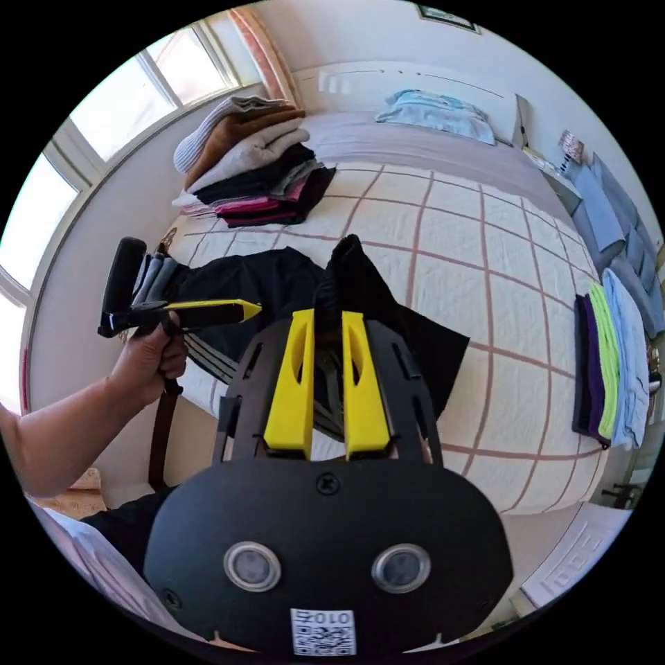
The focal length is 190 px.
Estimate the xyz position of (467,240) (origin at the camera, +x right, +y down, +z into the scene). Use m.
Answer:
(0.352, -0.252, 0.384)

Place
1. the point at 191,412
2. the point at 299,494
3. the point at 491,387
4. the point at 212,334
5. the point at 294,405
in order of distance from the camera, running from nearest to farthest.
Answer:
1. the point at 299,494
2. the point at 294,405
3. the point at 491,387
4. the point at 212,334
5. the point at 191,412

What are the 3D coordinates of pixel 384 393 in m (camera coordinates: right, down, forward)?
(0.022, 0.022, 0.074)

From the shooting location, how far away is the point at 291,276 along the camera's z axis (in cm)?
41.6

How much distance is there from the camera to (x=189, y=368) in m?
0.425

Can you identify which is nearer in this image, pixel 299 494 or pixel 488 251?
pixel 299 494

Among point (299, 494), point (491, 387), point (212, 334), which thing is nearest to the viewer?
point (299, 494)

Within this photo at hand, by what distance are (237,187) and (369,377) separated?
56.9 cm

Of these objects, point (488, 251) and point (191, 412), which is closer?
point (488, 251)

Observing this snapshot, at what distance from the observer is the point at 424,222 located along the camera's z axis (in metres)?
0.422

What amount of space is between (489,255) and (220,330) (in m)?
0.679

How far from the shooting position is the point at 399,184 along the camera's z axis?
0.488m

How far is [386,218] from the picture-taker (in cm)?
44.8

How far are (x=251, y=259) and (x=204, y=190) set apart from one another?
27.6 centimetres

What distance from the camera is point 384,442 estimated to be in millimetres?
60

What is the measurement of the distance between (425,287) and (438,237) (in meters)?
0.163

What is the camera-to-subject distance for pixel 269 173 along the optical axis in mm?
351

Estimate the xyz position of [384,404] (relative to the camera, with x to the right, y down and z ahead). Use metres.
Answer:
(0.021, 0.025, 0.070)

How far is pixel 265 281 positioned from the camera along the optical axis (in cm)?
41.9

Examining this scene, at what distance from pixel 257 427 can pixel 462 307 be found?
0.417m

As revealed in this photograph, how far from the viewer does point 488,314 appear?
324 millimetres

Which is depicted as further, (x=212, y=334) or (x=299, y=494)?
(x=212, y=334)

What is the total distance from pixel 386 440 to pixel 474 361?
1.156 ft
